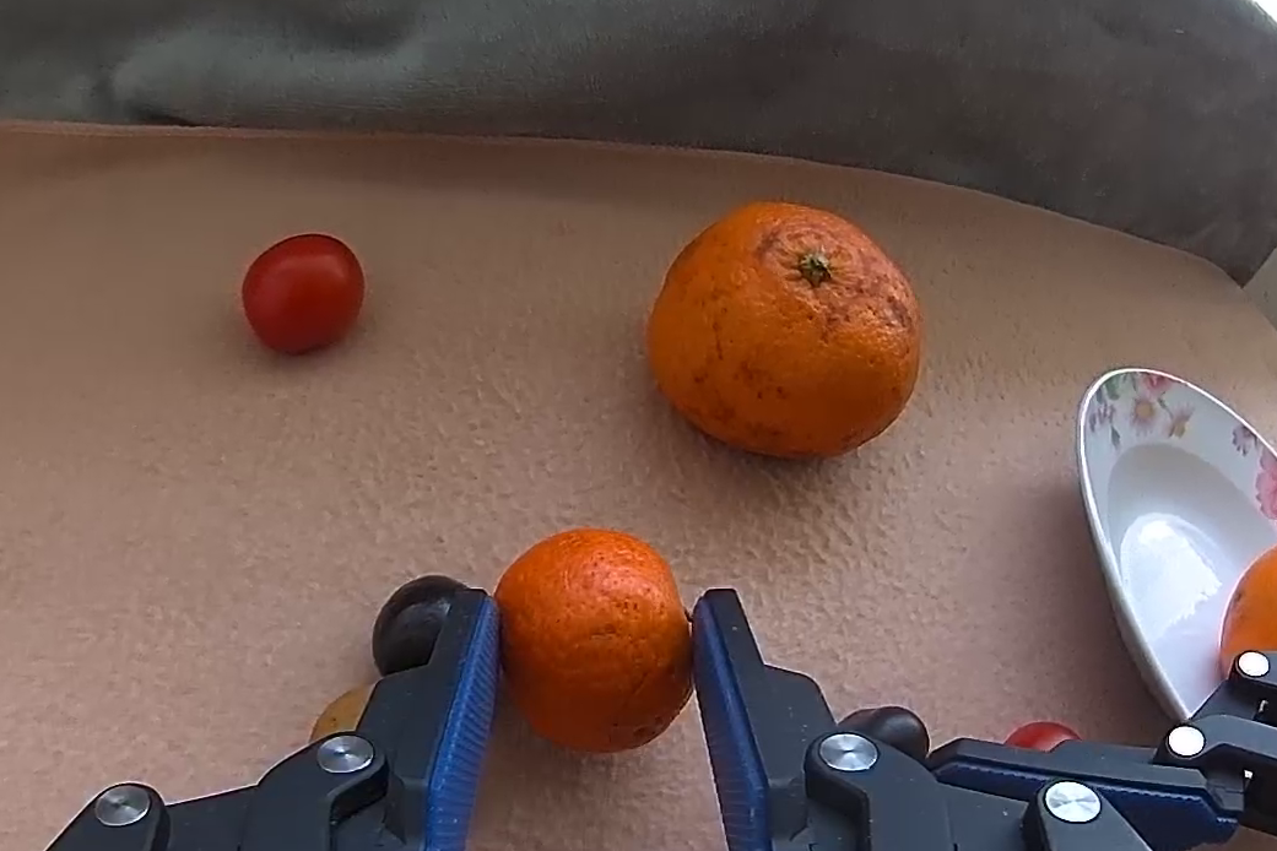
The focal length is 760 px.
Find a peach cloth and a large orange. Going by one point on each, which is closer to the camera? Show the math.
Peach cloth: at (7, 534), depth ≈ 13.3 cm
Large orange: at (784, 335), depth ≈ 16.8 cm
Depths: 13.3 < 16.8
Closer to the camera: peach cloth
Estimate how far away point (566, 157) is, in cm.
26.4
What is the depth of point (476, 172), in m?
0.25
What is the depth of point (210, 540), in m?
0.15
